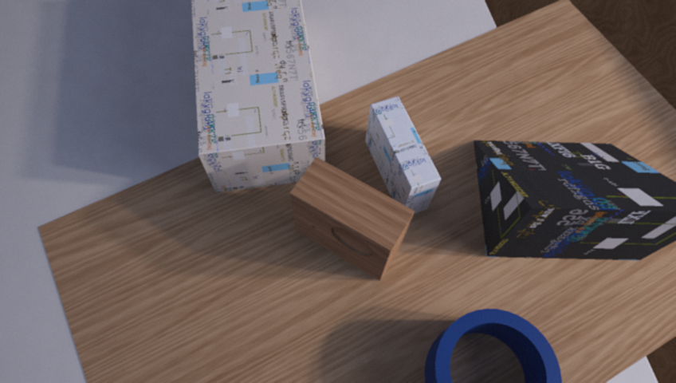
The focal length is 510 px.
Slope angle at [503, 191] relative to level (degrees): 90
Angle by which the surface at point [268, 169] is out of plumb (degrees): 0
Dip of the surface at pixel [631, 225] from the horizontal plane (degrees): 90
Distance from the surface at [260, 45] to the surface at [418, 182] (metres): 0.203
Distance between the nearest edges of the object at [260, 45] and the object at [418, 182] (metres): 0.049
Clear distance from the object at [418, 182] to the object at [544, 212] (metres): 0.054
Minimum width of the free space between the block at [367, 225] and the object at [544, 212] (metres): 0.083
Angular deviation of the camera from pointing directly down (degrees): 25
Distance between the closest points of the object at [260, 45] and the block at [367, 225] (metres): 0.022
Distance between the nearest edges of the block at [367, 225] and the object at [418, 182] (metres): 0.026
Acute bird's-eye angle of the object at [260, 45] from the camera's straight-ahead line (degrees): 12
